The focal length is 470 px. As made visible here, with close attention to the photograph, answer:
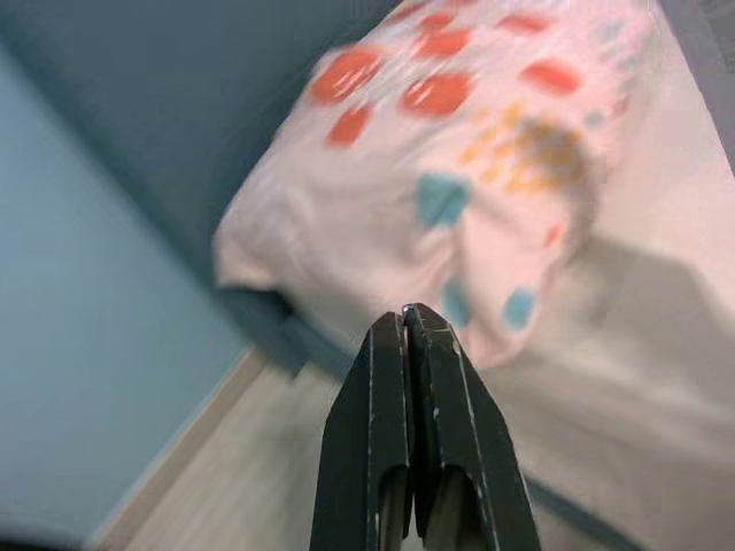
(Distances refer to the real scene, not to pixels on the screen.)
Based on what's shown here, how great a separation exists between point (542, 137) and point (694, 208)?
163 mm

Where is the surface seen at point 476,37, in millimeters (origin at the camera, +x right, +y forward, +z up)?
(107, 487, 248)

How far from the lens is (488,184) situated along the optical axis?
0.38m

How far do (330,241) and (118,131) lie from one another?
227 millimetres

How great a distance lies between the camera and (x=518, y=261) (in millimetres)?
366

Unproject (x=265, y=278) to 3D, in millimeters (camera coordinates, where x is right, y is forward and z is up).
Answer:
(-127, 561, -2)

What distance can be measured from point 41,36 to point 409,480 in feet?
1.51

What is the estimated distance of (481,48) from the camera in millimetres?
471

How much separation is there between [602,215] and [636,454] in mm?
216

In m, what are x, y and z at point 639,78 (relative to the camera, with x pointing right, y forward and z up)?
(0.337, 0.597, 0.251)

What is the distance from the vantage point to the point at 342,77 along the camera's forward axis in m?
0.50

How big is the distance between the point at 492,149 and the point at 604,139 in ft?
0.40

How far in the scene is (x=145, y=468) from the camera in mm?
783

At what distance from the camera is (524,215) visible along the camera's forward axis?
14.86 inches

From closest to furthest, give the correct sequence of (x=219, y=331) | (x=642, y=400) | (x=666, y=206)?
1. (x=642, y=400)
2. (x=666, y=206)
3. (x=219, y=331)

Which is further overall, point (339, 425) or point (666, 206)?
point (666, 206)

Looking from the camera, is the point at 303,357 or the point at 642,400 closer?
the point at 642,400

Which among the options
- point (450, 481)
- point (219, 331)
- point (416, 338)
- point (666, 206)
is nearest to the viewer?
point (450, 481)

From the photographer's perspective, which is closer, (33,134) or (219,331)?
(33,134)

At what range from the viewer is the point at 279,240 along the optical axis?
0.49 metres

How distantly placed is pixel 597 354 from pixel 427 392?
1.114ft

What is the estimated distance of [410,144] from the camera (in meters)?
0.41

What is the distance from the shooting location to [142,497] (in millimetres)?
789
